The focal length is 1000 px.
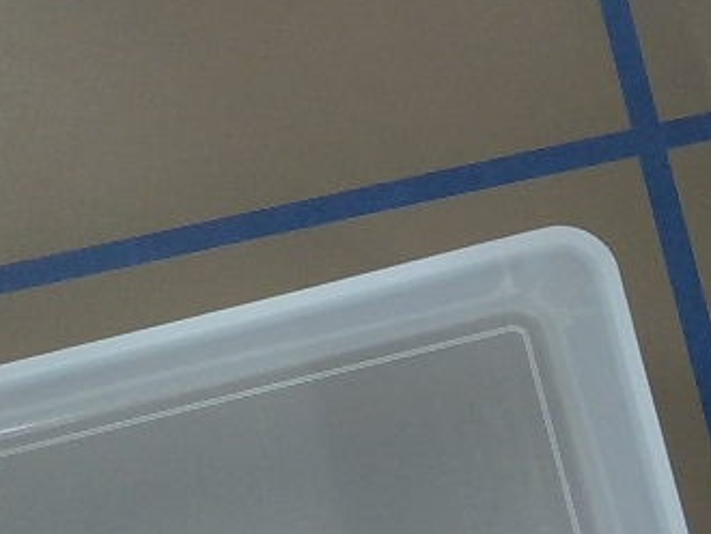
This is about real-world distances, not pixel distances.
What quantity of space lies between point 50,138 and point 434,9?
0.15 meters

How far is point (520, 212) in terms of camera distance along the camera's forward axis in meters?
0.35

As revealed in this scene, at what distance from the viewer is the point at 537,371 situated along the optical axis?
13.43 inches

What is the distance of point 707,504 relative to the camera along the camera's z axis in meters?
0.33

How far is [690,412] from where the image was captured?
0.34 metres

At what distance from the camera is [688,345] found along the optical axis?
340 mm

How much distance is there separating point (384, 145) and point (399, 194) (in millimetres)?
19

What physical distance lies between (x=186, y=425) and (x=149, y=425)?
13mm

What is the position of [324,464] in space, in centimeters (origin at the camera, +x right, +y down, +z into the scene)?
(-1.1, 6.7, 34.3)

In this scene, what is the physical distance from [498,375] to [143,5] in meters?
0.19

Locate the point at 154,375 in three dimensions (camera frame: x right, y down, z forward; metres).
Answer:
(-0.070, 0.038, 0.352)

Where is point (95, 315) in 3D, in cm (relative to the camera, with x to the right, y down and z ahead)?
(-9.1, 1.7, 35.8)

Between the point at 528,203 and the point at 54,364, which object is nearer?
the point at 54,364

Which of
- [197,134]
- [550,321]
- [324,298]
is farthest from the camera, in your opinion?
[197,134]

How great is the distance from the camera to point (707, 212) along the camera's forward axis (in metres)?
0.34

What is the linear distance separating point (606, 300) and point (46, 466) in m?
0.21

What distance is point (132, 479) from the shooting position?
34.8 centimetres

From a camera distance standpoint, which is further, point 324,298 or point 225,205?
point 225,205

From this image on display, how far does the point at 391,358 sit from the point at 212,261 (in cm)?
7.2

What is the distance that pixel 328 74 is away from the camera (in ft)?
1.19

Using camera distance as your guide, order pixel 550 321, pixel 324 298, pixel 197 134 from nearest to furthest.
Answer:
1. pixel 324 298
2. pixel 550 321
3. pixel 197 134

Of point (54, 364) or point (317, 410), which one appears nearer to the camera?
point (54, 364)

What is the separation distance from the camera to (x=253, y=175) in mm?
360
